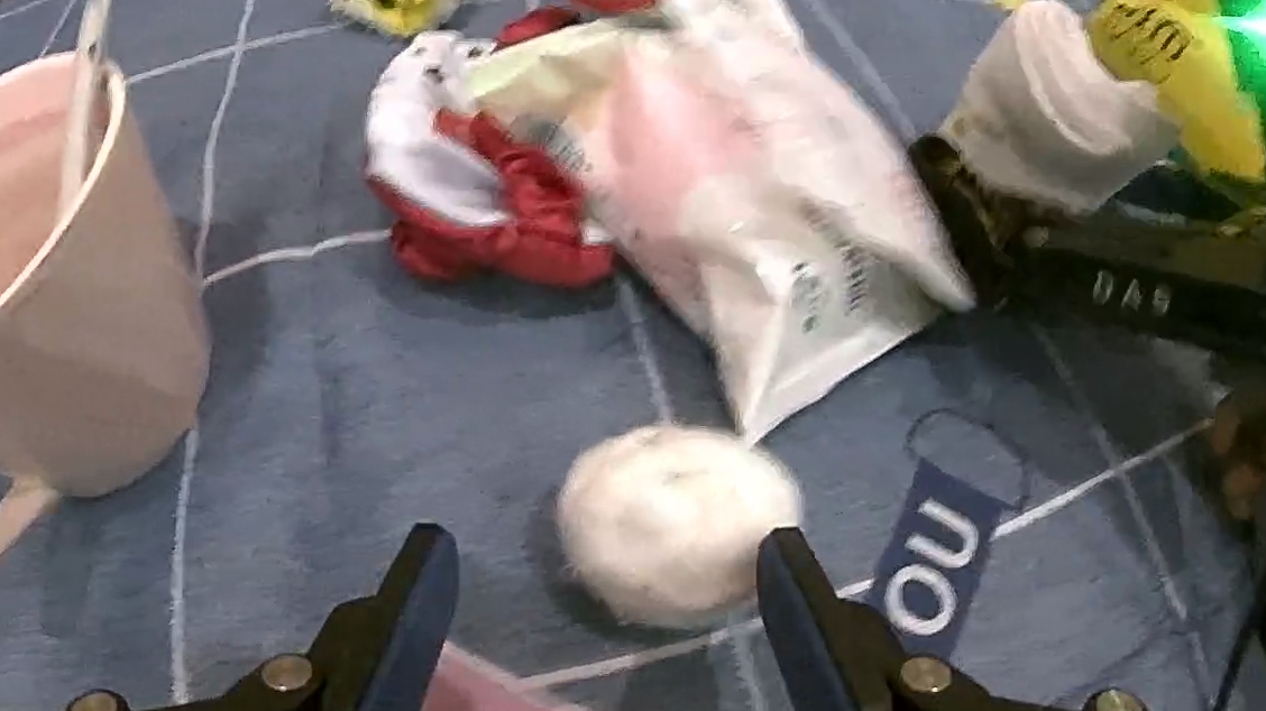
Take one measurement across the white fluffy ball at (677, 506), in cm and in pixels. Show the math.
True span ≈ 4.2 cm
Endpoints: (608, 609), (728, 432)
Span in pixels = √((728 − 608)² + (609 − 432)²) = 214 px
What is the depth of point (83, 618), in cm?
12.7
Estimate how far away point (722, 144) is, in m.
0.147
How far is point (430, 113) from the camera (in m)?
0.170
